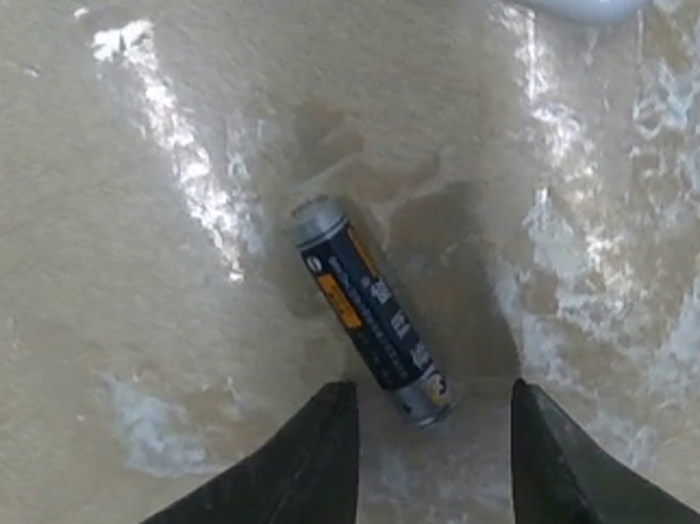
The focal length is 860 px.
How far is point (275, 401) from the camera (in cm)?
15.2
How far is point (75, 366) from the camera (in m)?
0.15
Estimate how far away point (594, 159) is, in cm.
13.9
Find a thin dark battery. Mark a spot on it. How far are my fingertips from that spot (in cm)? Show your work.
Where the fingertips would meet: at (433, 399), depth ≈ 14.9 cm
Thin dark battery: at (333, 251), depth ≈ 13.6 cm
Forward = object depth - fingertip depth = 13.6 - 14.9 = -1.3 cm
Right of the fingertips ≈ -1.6 cm
Down from the fingertips ≈ -2.5 cm
Distance = √(forward² + right² + down²) = √((-1.3)² + (-1.6)² + (-2.5)²) = 3.2 cm
